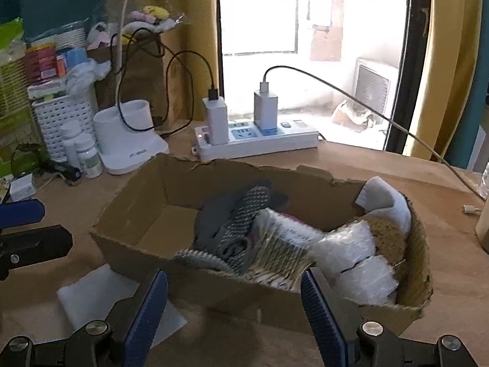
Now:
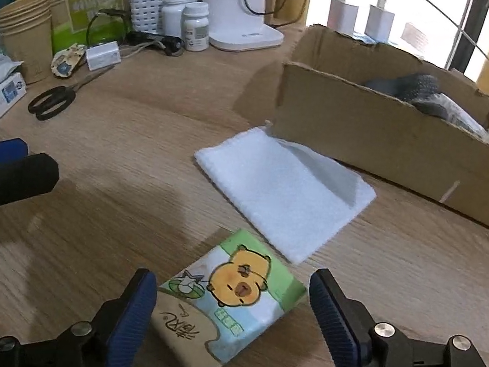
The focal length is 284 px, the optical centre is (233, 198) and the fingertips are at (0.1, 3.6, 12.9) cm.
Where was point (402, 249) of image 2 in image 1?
out of view
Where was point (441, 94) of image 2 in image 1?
[266, 209]
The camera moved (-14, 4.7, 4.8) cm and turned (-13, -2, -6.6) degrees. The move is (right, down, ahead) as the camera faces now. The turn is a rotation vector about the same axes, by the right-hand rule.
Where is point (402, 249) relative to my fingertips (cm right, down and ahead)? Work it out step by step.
Match in image 1: out of view, so can't triangulate
Estimated depth: about 15.9 cm
Right of the camera: about 11.1 cm
Down from the camera: about 3.3 cm
Offset = (right, down, depth) - fingertips = (11.1, 3.3, 15.9) - (0.1, 3.6, 12.9) = (11.0, -0.3, 3.0) cm
Would the fingertips close on that exact spot? no
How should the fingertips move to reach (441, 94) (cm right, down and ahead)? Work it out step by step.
Match in image 1: (266, 209)
Lens distortion: too large to triangulate
Estimated depth: about 17.9 cm
Right of the camera: about 17.6 cm
Down from the camera: about -8.7 cm
Offset = (right, down, depth) - fingertips = (17.6, -8.7, 17.9) - (0.1, 3.6, 12.9) = (17.5, -12.3, 5.0) cm
Would the fingertips close on that exact spot? no
